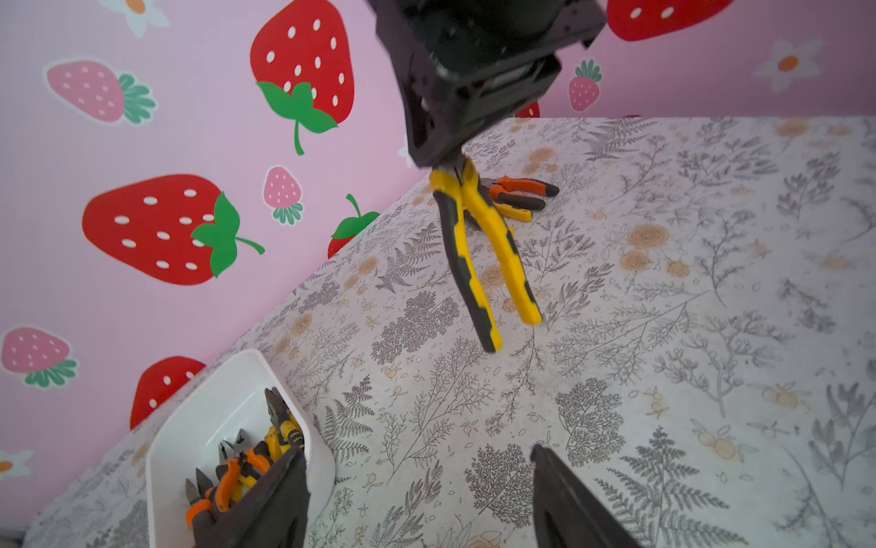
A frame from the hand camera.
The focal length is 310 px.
Figure out the distance from the fingertips to the yellow-handled pliers located at <457, 191>. Measure in cm. A rough figure will do. 13 cm
